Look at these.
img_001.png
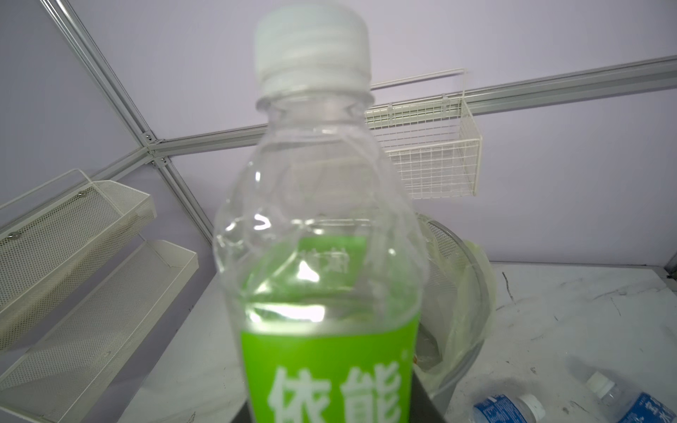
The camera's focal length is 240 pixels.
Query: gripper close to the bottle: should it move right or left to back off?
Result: left
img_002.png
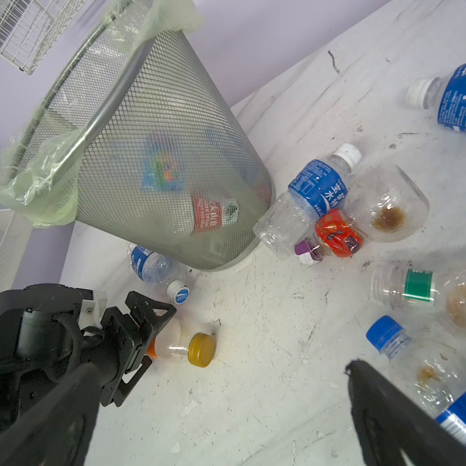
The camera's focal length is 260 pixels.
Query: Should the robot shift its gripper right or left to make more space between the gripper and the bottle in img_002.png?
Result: left
